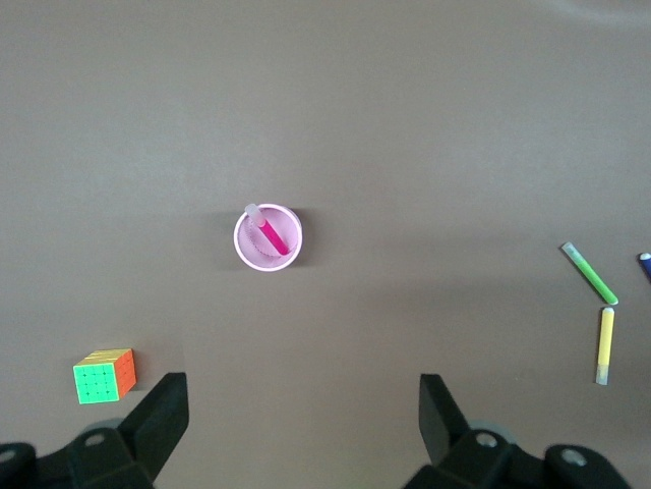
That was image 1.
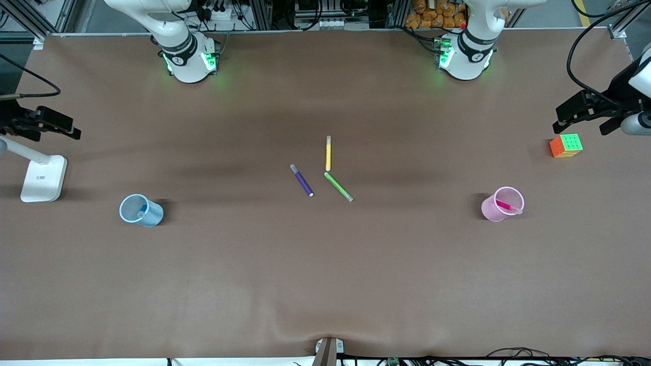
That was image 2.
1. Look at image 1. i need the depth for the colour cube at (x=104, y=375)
About 57.8 cm.
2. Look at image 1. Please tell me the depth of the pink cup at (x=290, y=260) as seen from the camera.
About 52.7 cm.
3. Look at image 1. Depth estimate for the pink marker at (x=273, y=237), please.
About 56.7 cm.
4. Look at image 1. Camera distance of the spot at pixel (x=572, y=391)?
About 67.0 cm.
